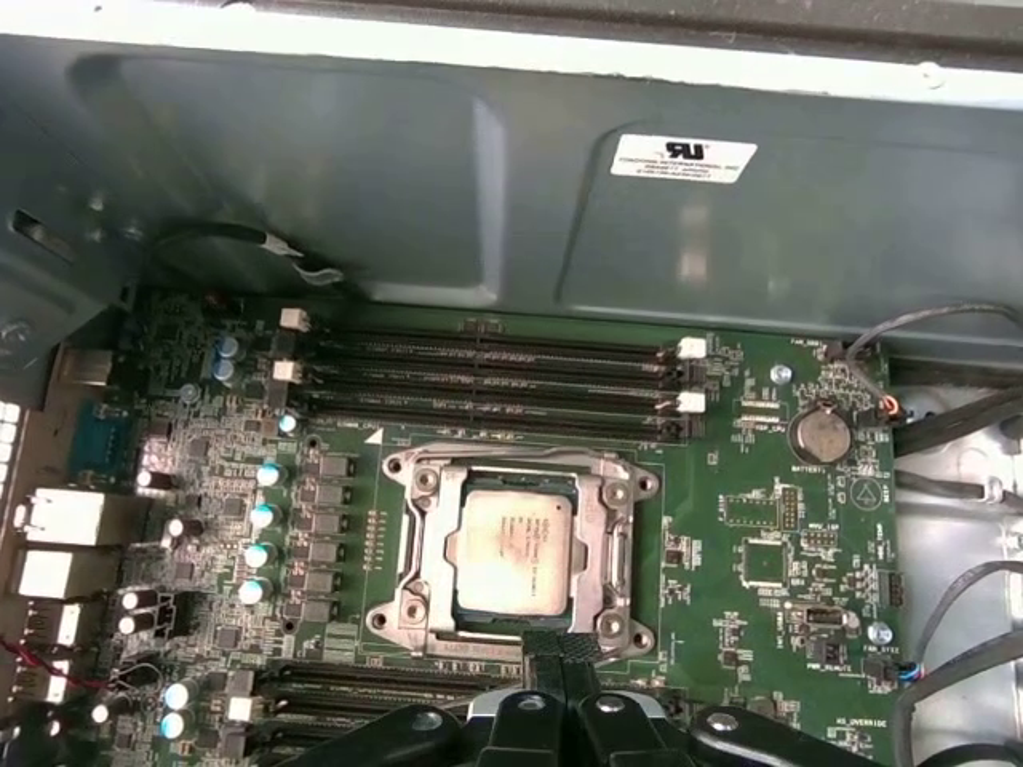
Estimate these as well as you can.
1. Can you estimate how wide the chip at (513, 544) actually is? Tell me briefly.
The physical width of the chip at (513, 544) comes out to 1.5 in.
